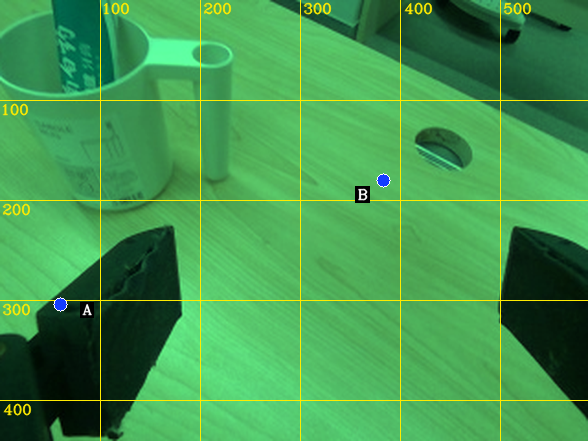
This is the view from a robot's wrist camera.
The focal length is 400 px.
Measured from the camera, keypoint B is 307 mm away.
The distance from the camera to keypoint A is 62 mm.
